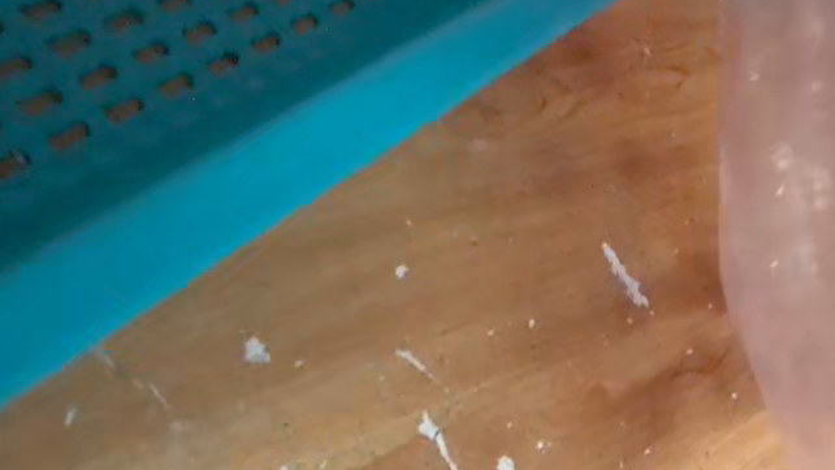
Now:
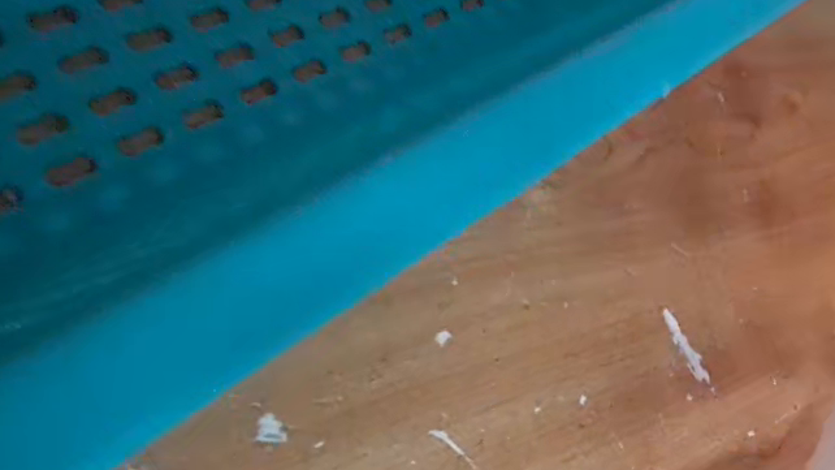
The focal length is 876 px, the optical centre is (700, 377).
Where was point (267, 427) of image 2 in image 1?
[252, 349]
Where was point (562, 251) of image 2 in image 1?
[504, 194]
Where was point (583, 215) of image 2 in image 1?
[522, 161]
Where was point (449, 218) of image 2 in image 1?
[382, 132]
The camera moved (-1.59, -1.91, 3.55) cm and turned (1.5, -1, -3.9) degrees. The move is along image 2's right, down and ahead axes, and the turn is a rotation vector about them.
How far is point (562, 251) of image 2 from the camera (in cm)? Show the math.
In image 1: (504, 194)
Lens distortion: small, but non-square pixels can throw off triangulation
Estimated depth ≈ 26.6 cm
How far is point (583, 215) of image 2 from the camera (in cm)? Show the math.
In image 1: (522, 161)
Lens distortion: small, but non-square pixels can throw off triangulation
Estimated depth ≈ 27.6 cm
